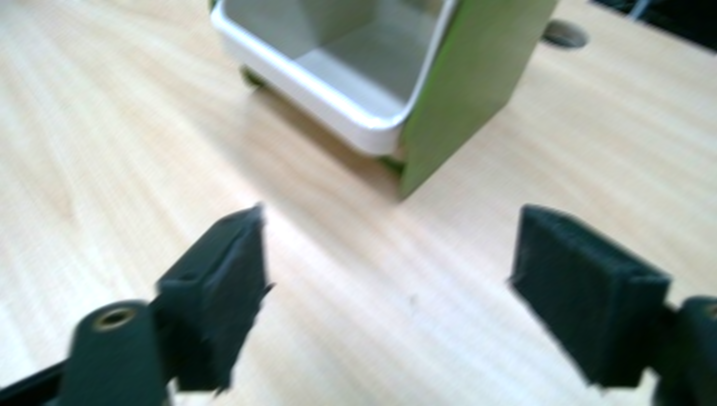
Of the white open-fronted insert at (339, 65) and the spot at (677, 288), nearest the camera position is the spot at (677, 288).
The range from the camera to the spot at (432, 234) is 20.7 cm.
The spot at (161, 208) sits 20.3 cm from the camera.
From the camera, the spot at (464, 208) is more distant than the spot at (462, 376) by 5.2 cm.
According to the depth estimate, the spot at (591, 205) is 22.6 cm from the camera.
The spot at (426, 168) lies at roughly 21.4 cm from the camera.
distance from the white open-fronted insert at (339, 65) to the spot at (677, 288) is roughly 25.2 cm
